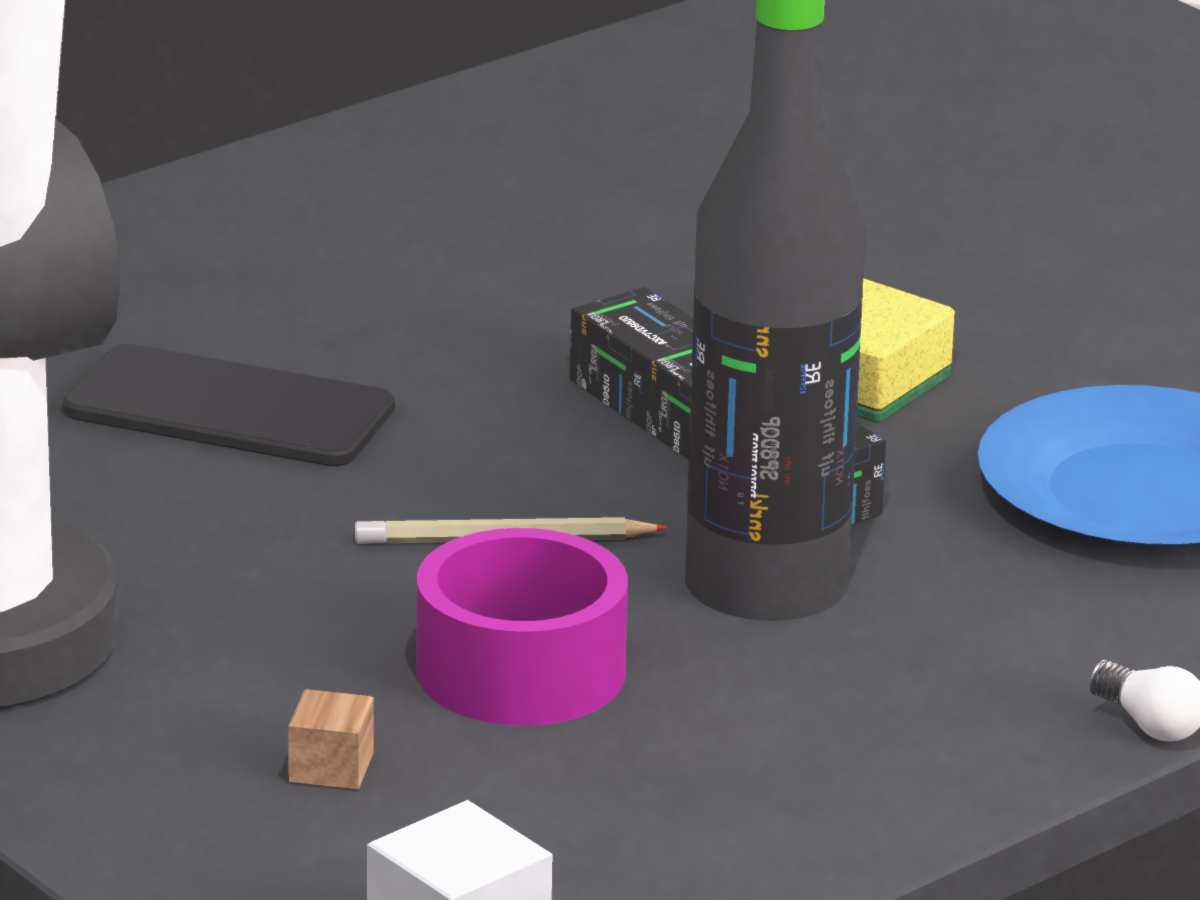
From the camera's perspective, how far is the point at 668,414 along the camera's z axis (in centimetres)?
252.0

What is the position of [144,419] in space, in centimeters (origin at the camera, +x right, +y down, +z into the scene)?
(-22.1, -1.5, 252.7)

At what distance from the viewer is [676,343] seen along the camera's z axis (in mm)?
2537

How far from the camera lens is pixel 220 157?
281.3 cm

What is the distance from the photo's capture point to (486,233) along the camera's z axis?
2.736 meters

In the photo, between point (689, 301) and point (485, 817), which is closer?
point (485, 817)

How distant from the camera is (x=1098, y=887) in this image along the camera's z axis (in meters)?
3.319

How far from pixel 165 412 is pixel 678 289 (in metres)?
0.300

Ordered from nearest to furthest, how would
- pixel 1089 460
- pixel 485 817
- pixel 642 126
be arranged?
pixel 485 817 < pixel 1089 460 < pixel 642 126

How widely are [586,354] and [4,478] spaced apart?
39.3cm

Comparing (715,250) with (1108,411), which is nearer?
(715,250)

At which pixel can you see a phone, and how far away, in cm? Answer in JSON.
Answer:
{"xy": [230, 404], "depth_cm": 254.1}

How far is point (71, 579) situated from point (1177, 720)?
0.496 m

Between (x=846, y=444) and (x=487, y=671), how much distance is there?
0.204m

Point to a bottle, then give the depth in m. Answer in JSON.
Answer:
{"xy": [776, 345], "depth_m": 2.314}

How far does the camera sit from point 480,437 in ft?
8.311

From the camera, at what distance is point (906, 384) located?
2.565m

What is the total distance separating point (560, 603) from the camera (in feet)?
7.735

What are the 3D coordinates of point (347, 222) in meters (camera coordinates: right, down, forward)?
(-0.133, -0.120, 2.744)
